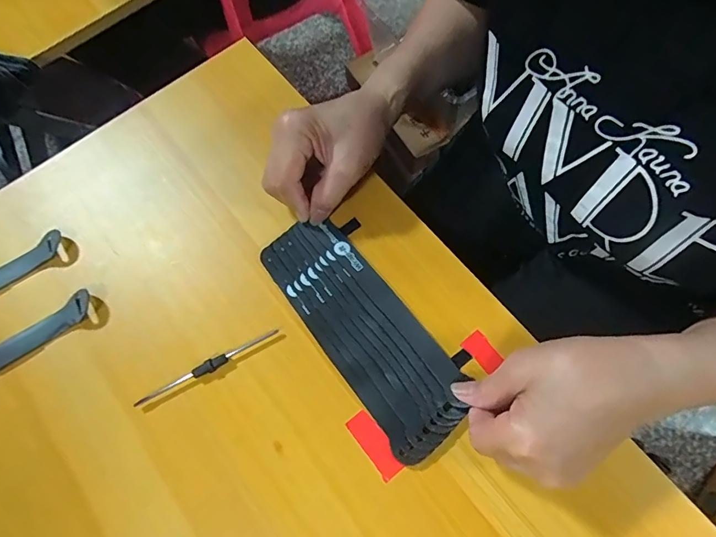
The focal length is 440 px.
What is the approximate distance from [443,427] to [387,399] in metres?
0.044

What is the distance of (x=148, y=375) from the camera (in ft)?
1.191

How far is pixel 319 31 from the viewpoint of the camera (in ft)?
3.970

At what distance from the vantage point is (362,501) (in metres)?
0.300

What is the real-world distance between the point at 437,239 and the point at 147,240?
0.806 ft

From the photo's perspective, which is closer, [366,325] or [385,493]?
[385,493]

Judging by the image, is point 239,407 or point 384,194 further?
point 384,194

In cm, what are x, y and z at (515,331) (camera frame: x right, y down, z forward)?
(11.9, 4.7, 32.5)

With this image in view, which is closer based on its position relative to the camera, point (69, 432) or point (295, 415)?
point (295, 415)

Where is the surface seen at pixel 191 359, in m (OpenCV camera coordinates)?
(-0.139, 0.077, 0.373)

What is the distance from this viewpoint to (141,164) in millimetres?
412

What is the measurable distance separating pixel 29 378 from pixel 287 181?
0.829 ft

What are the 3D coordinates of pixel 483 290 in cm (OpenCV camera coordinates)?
(10.0, 1.8, 34.5)

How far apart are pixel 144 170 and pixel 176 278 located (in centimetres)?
11.0

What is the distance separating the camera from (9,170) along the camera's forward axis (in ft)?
3.594

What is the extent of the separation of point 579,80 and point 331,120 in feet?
0.541

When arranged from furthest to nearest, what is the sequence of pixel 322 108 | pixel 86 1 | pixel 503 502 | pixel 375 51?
1. pixel 375 51
2. pixel 86 1
3. pixel 322 108
4. pixel 503 502

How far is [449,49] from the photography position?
0.381 metres

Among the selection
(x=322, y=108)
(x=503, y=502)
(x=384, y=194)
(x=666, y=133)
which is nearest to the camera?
(x=666, y=133)

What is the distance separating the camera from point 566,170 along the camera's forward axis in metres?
0.296

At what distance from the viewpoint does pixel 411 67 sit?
36.1 cm

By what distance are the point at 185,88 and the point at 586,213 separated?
14.79 inches

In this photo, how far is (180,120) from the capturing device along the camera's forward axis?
42.5cm
